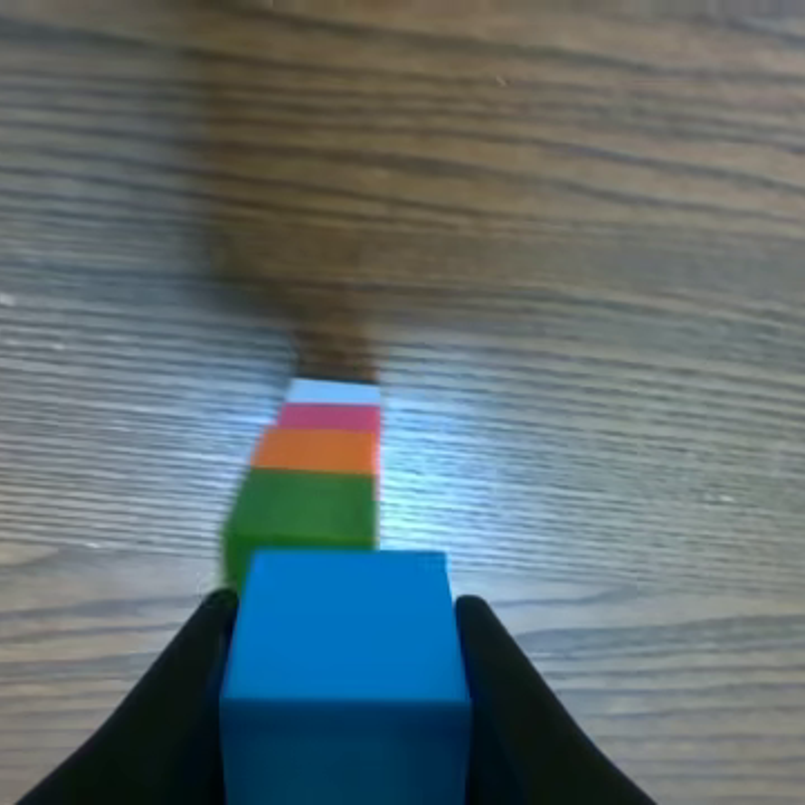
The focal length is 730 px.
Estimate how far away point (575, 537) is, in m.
0.228
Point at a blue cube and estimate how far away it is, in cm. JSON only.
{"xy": [347, 689], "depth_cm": 7.5}
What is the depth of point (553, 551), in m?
0.229
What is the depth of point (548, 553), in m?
0.230
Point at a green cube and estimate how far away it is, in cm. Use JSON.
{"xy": [302, 510], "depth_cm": 13.2}
